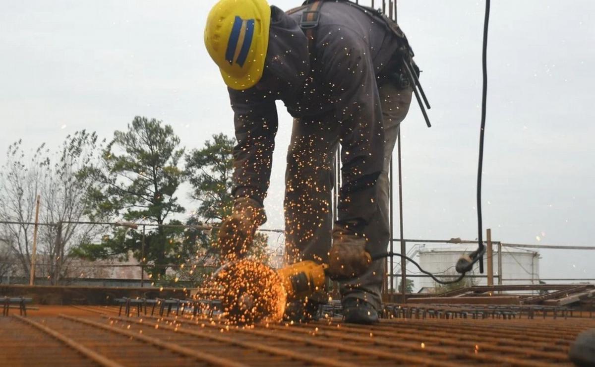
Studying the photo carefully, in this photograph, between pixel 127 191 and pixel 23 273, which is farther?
pixel 127 191

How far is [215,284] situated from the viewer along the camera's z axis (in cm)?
282

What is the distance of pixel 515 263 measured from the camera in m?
11.0

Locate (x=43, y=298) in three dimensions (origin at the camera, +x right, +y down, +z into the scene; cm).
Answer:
(-286, 130, 793)

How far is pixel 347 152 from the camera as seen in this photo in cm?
314

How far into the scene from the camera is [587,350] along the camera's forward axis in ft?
4.59

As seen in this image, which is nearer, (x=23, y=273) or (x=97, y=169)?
(x=23, y=273)

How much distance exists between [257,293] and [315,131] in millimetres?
1274

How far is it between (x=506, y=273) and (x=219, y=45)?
8.83 metres

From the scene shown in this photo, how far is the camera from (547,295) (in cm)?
682

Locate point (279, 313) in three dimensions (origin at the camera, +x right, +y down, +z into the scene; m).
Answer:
(-0.08, 0.56, 3.02)

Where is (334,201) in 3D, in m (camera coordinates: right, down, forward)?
(0.40, 0.20, 7.70)

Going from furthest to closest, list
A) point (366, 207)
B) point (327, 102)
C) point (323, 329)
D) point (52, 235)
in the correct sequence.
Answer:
point (52, 235)
point (327, 102)
point (366, 207)
point (323, 329)

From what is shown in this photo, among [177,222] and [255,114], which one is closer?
[255,114]

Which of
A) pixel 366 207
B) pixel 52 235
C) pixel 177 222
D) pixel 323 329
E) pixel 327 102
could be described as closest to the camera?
pixel 323 329

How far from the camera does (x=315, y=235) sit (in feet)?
12.3

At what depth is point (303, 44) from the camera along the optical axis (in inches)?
122

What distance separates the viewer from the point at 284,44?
3.06m

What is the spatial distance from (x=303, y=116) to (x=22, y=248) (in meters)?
14.8

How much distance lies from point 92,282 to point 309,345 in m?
17.1

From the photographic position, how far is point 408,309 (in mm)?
4781

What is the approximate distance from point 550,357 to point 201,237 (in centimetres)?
1369

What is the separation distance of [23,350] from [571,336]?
176cm
